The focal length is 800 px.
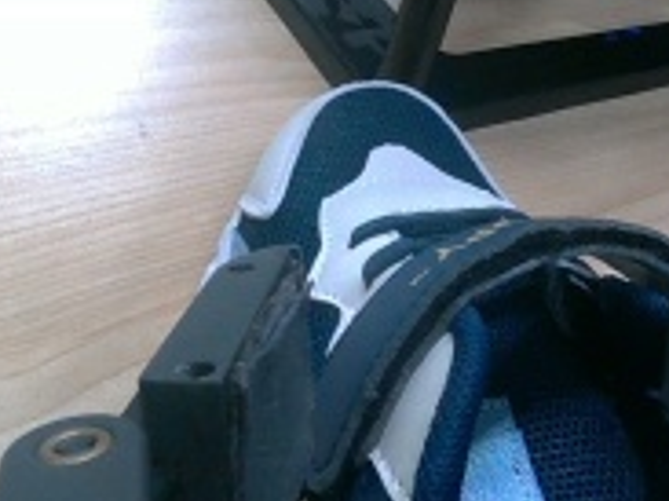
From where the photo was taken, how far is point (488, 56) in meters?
0.313

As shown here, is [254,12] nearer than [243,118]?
No

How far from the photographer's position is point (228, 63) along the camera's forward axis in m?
0.295

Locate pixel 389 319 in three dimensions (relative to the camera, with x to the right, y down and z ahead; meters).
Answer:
(0.008, 0.010, 0.111)

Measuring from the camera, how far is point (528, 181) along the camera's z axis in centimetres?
28.7

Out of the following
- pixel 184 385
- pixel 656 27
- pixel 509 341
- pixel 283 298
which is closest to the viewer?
pixel 184 385

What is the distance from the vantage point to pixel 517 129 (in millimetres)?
306

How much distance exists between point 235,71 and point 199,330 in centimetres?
21.8

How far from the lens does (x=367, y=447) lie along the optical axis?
10.3 centimetres

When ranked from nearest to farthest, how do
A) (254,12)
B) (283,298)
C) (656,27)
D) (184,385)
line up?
(184,385) → (283,298) → (254,12) → (656,27)

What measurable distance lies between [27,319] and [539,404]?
0.134 m

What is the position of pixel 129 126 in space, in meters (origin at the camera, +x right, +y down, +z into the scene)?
(-0.063, -0.038, 0.264)

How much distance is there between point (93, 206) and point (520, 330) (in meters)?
0.148

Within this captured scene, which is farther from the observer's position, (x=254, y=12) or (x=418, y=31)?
(x=254, y=12)

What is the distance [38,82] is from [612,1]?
0.270m

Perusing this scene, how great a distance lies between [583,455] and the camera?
139 millimetres

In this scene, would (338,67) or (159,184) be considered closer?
(159,184)

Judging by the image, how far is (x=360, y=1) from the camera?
316 millimetres

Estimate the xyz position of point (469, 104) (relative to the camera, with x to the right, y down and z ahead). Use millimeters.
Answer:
(50, -53, 292)

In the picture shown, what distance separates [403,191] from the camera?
19.0 centimetres

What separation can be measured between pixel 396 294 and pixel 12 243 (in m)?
0.145

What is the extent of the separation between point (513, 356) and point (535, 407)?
0.012 meters

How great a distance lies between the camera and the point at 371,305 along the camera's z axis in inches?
4.83
